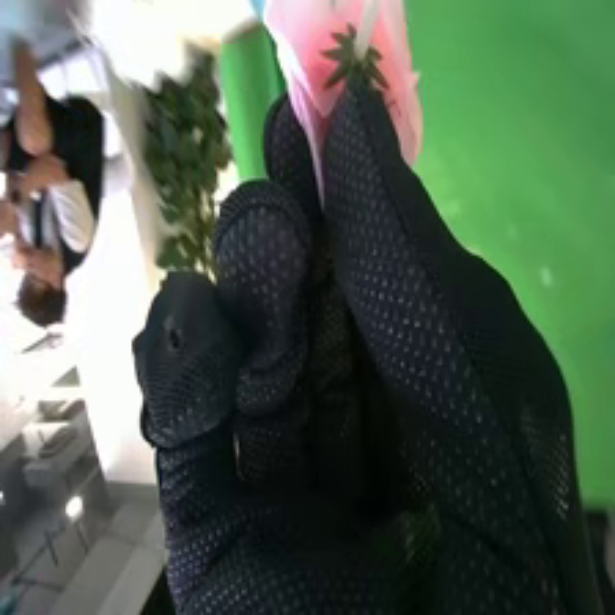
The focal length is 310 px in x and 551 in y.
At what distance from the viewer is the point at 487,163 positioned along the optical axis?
41.08 inches

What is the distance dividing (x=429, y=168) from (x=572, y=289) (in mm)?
528

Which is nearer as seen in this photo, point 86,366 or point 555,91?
point 555,91

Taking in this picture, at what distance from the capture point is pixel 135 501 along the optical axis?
11.202ft

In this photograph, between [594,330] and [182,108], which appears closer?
[594,330]

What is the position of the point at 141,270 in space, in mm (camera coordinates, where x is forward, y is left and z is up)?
(2839, 1555, 181)

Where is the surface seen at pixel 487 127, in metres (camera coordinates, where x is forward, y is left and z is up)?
(1.025, -0.589, 0.333)

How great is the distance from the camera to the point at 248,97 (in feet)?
4.071

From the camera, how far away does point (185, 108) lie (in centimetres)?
274.1

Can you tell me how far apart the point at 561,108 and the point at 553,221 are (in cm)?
19.9

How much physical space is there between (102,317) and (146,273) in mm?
605

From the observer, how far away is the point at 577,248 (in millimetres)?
1017

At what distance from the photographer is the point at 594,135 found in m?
0.952

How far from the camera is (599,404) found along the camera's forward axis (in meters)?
1.089

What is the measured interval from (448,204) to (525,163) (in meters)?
0.242

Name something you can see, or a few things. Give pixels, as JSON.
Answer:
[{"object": "pink flower", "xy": [402, 86]}]

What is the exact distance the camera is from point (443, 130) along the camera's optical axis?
41.88 inches
